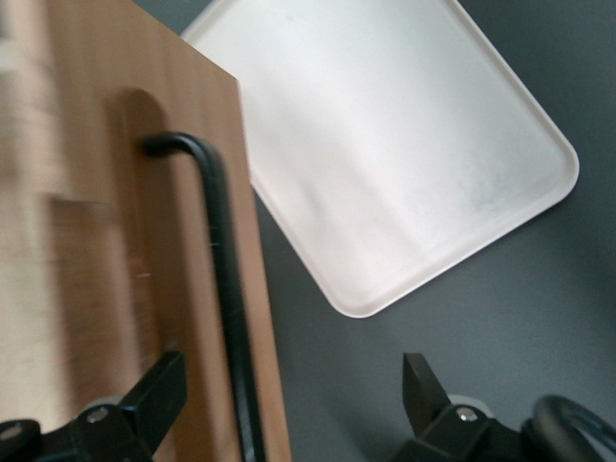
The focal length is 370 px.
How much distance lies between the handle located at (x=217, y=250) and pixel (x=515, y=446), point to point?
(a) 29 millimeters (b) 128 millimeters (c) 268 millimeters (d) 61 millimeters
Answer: (b) 128 millimeters
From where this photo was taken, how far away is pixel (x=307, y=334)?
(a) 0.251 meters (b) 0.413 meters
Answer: (b) 0.413 meters
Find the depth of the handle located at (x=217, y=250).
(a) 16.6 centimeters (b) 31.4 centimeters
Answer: (a) 16.6 centimeters
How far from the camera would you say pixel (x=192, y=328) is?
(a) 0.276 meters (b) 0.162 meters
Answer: (b) 0.162 meters
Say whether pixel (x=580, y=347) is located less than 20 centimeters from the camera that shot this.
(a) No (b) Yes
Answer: (a) No
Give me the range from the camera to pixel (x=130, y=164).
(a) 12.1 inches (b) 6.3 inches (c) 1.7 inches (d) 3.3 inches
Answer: (b) 6.3 inches
